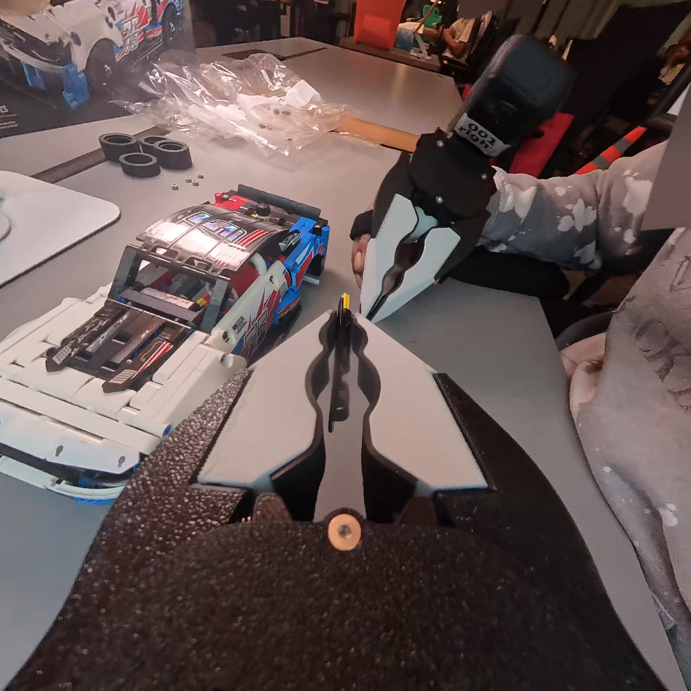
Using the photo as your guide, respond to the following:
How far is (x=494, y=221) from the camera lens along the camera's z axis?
0.322m

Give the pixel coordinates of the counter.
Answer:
[467, 374]

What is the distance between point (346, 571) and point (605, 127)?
3.475m

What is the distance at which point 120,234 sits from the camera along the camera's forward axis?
0.294 metres

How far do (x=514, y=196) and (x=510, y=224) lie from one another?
0.093 ft

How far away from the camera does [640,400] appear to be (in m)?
0.209

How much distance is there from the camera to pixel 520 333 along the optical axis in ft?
0.995

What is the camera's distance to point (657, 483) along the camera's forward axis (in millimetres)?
178

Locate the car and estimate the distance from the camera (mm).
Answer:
(157, 321), 172 mm

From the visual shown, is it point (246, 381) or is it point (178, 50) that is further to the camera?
point (178, 50)

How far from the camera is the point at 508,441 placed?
0.073 m

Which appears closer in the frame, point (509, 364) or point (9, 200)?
point (509, 364)

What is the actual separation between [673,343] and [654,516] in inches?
4.86

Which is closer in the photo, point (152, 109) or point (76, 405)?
point (76, 405)

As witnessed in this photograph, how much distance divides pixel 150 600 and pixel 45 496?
0.563 feet

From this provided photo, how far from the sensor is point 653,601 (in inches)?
6.56

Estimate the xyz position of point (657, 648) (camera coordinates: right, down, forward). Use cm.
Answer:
(16.5, 16.0, 15.3)

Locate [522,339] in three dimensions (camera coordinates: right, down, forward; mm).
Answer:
(181, -6, 297)

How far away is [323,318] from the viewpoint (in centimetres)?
12.6
